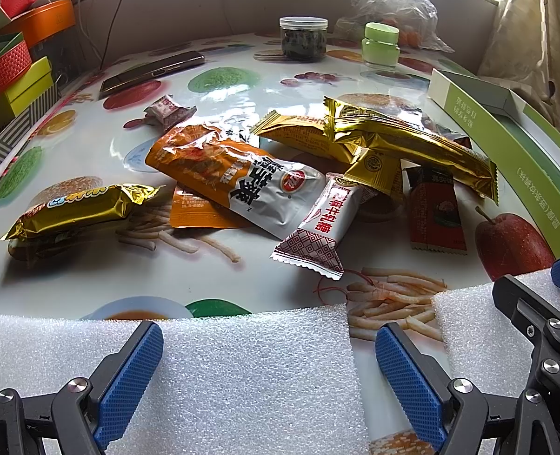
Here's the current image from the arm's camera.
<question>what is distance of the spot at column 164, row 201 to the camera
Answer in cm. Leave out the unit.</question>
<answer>17.2</answer>
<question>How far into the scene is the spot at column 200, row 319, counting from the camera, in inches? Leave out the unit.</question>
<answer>4.7</answer>
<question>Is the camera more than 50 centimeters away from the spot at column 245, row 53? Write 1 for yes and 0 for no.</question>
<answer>0</answer>
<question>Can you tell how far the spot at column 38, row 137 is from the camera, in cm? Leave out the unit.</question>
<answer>26.8</answer>
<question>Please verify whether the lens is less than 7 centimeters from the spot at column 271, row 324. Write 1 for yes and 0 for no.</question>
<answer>0</answer>
